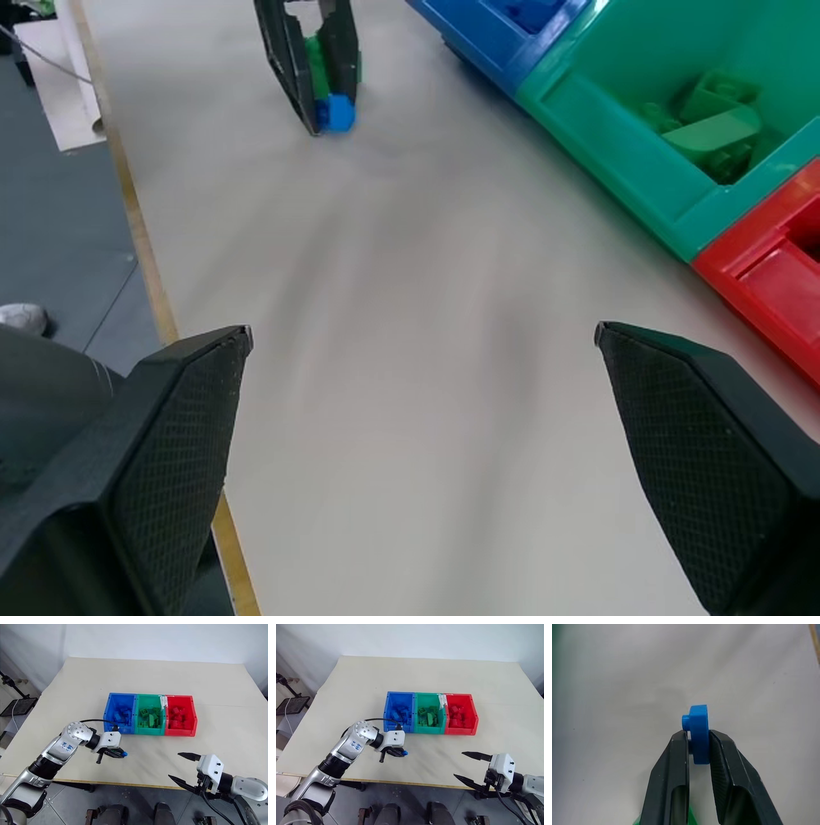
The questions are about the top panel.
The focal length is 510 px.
> Estimate the camera's range to the green block located at column 317, row 65.
1) 255 mm
2) 528 mm
1)
> Quick one: how much further out is the surface at column 134, row 103 than the surface at column 526, row 448?
1) 108 mm
2) 55 mm
3) 209 mm
1)
> Compare the surface at column 656, row 347 with the surface at column 125, row 435: which one is closer to the camera?
1) the surface at column 125, row 435
2) the surface at column 656, row 347
1)
> Please report the distance between the lens and the surface at column 171, row 515.
1) 23 mm
2) 39 mm
3) 66 mm
3)
> Next, the distance between the surface at column 171, row 515 and the green block located at column 317, row 65.
1) 58 mm
2) 150 mm
3) 94 mm
4) 241 mm
4)
> Which has the larger depth value, the surface at column 126, row 165 or the surface at column 492, row 434?
1) the surface at column 492, row 434
2) the surface at column 126, row 165
2)
> how far is the surface at column 125, row 435 from the surface at column 526, row 448 in real life
1) 140 mm
2) 242 mm
1)
